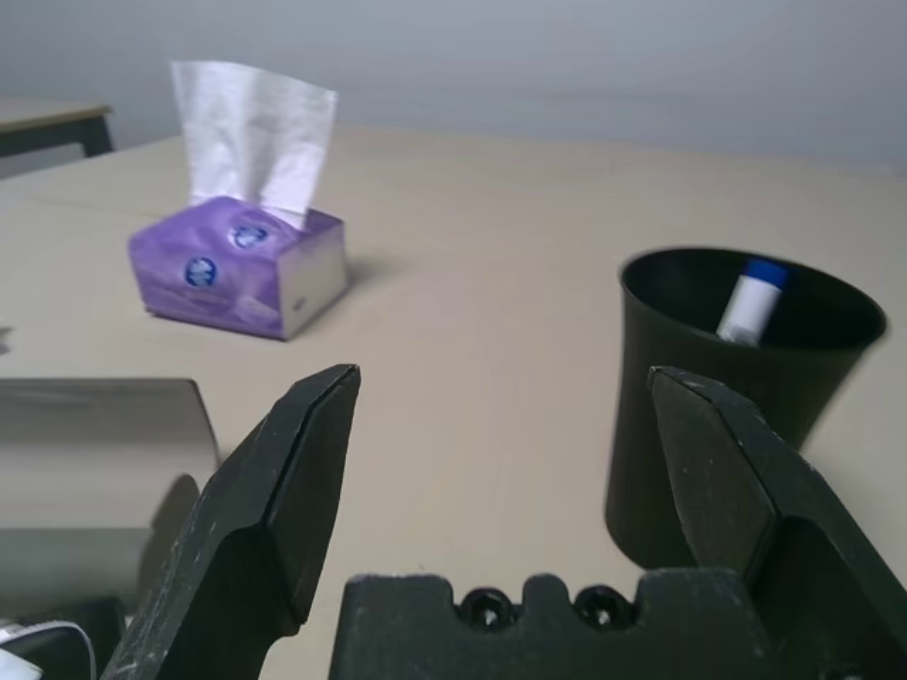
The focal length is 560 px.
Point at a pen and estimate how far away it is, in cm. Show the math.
Pixel: (744, 298)
Endpoints: (731, 293), (773, 310)
Size in pixels = sqrt((773 - 731)^2 + (310 - 293)^2) = 45 px
Real size: about 1.6 cm
Depth = focal length * real size / size in pixels = 560 * 1.6 / 45 = 19.9 cm
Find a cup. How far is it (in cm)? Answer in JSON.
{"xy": [765, 377], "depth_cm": 16.6}
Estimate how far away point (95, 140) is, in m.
1.37
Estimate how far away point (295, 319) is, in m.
0.40
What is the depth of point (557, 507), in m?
0.26
